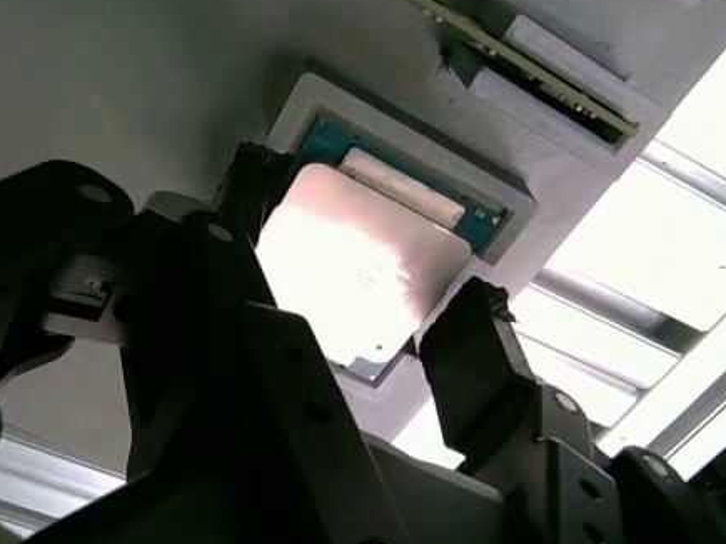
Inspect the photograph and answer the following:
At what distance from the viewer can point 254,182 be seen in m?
0.130

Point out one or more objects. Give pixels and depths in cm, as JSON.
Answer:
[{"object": "cpu", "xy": [357, 254], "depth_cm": 14.4}]

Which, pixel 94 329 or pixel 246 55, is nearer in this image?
pixel 94 329

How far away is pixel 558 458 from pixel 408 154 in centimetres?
6.9

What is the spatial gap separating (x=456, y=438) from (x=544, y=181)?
0.207 ft

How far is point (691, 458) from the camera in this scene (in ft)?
0.693

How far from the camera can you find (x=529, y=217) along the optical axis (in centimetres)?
14.7

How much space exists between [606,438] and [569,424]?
0.104m

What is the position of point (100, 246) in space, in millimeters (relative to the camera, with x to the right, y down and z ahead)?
(-39, -4, 96)

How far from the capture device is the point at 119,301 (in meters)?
0.100

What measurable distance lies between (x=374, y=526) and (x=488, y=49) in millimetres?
86

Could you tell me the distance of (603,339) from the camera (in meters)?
0.188

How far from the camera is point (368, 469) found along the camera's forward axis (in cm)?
7.3

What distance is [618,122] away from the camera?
12.1 cm

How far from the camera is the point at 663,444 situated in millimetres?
209

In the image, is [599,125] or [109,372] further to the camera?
[109,372]

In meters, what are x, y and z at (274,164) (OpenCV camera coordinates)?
(-0.019, -0.022, 0.138)
